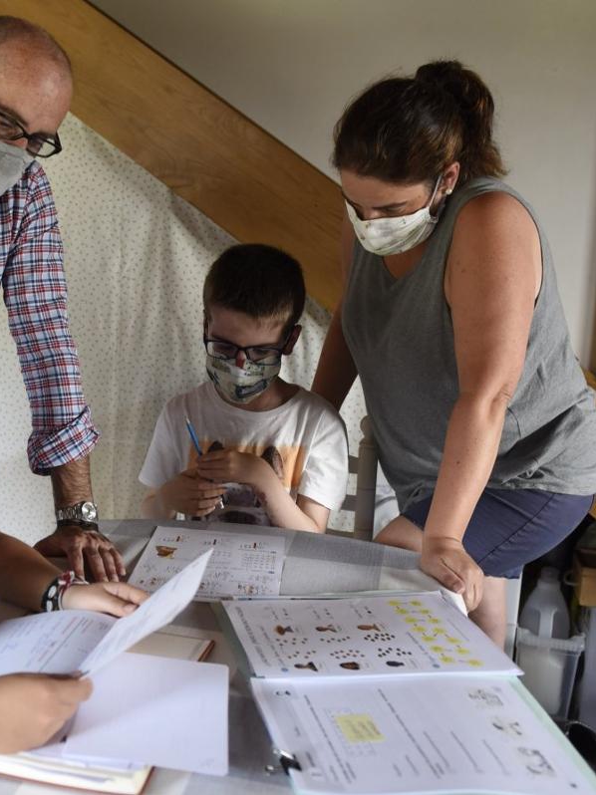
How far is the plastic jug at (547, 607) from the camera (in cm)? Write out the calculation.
Edges: (544, 567), (544, 638)
Physical size ≈ 19.4 cm
Size in pixels = 638 − 567 = 71 px
Focal length ≈ 870 px
Depth = focal length × physical size ÷ size in pixels = 870 × 19.4 ÷ 71 = 237.7 cm
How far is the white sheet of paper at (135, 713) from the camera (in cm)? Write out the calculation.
Edges: (62, 743), (228, 742)
Physical size ≈ 15.3 cm
Size in pixels = √((228 − 62)² + (743 − 742)²) = 166 px
Depth = focal length × physical size ÷ size in pixels = 870 × 15.3 ÷ 166 = 80.2 cm
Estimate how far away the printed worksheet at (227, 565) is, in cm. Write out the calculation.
Edges: (138, 560), (282, 571)
Physical size ≈ 21.2 cm
Size in pixels = √((282 − 138)² + (571 − 560)²) = 144 px
Depth = focal length × physical size ÷ size in pixels = 870 × 21.2 ÷ 144 = 128.1 cm
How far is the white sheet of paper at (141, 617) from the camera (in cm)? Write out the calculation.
Edges: (78, 672), (205, 571)
Physical size ≈ 14.8 cm
Size in pixels = √((205 − 78)² + (672 − 571)²) = 162 px
Depth = focal length × physical size ÷ size in pixels = 870 × 14.8 ÷ 162 = 79.5 cm
